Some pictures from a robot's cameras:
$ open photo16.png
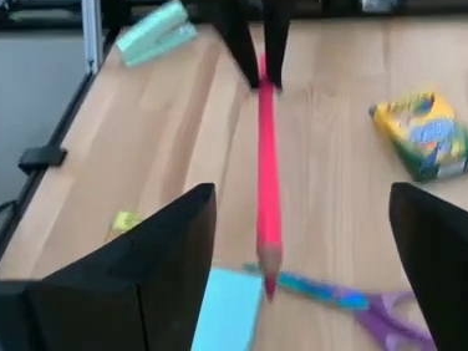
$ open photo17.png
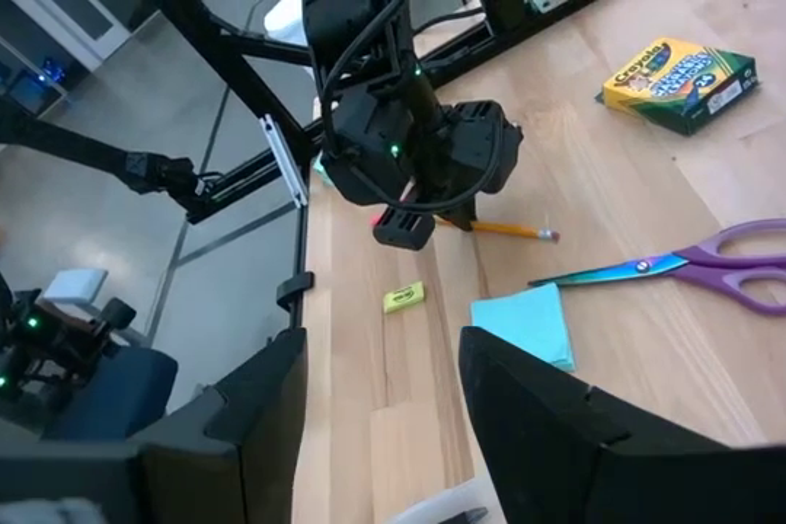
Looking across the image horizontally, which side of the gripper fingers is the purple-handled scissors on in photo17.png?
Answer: right
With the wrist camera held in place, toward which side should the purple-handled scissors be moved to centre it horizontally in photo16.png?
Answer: left
